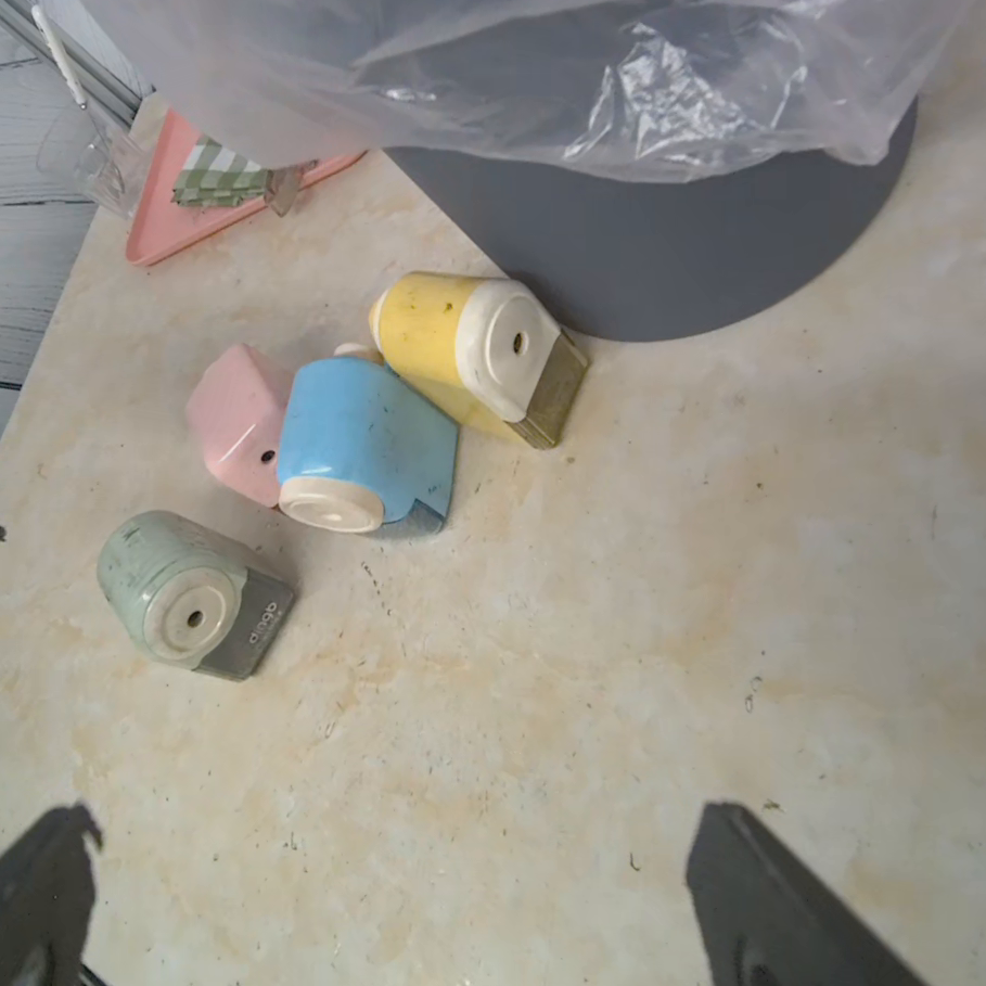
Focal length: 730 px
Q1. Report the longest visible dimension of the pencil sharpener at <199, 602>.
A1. About 9.9 cm.

